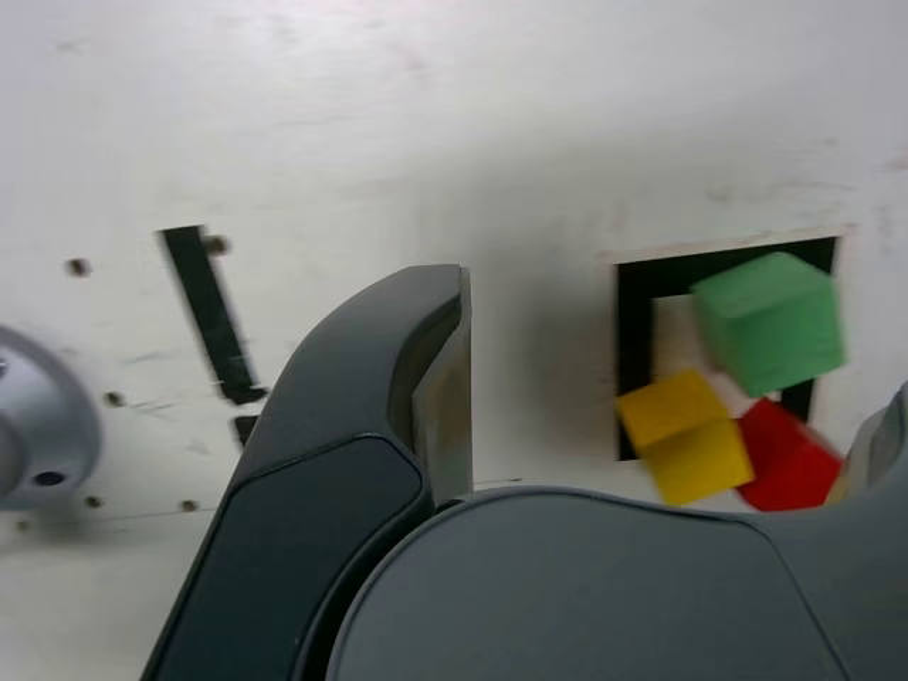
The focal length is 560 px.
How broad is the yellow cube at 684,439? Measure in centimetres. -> 3.9cm
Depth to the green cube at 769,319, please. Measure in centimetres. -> 20.9cm
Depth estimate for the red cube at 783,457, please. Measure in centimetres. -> 23.8cm
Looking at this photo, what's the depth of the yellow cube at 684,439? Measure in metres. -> 0.233m
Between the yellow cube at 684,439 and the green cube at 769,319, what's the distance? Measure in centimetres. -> 5.9cm
